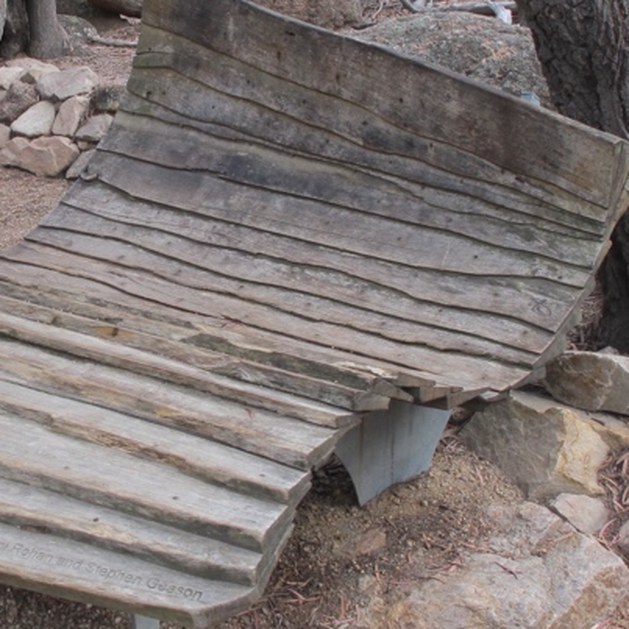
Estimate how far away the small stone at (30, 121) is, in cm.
583.2
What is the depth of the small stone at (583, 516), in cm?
283.8
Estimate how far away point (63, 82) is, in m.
5.898
